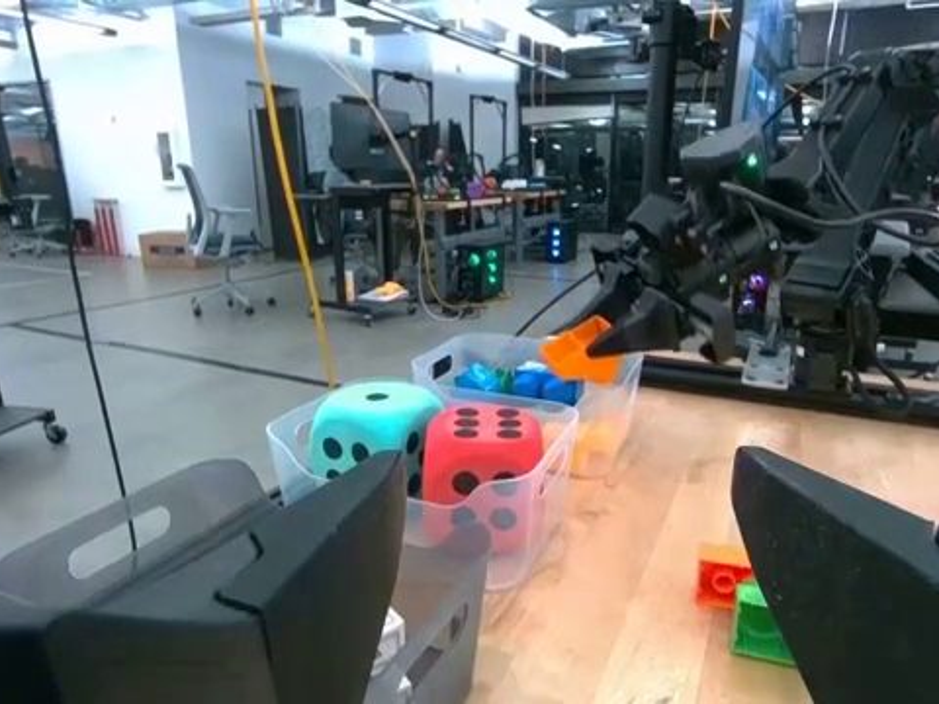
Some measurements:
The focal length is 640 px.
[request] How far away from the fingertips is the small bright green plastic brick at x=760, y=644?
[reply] The fingertips are 30.6 cm from the small bright green plastic brick at x=760, y=644.
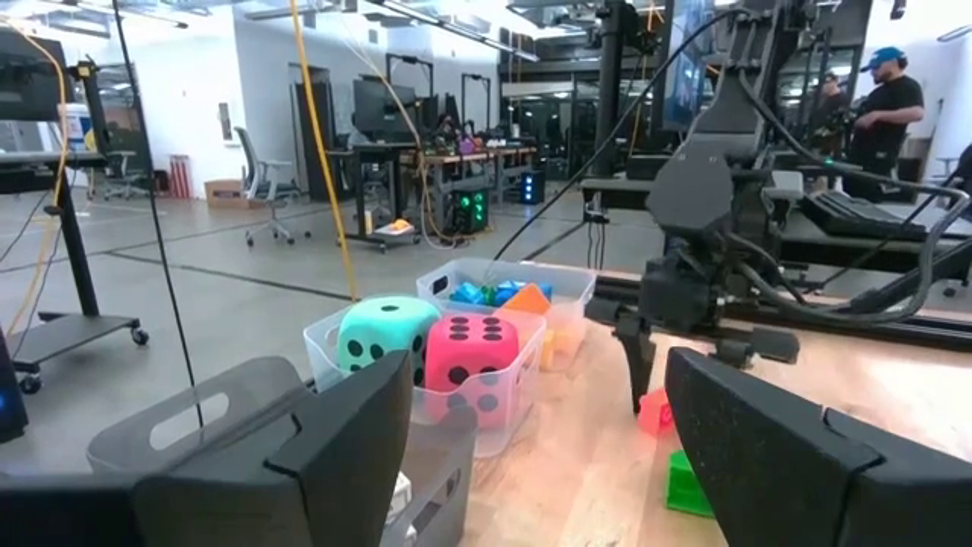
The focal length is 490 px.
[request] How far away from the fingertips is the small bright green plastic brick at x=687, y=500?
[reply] The fingertips are 30.4 cm from the small bright green plastic brick at x=687, y=500.
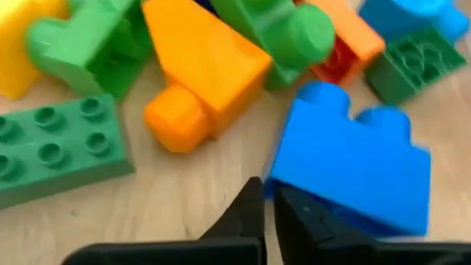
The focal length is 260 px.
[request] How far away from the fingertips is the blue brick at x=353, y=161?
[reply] The fingertips are 3.5 cm from the blue brick at x=353, y=161.
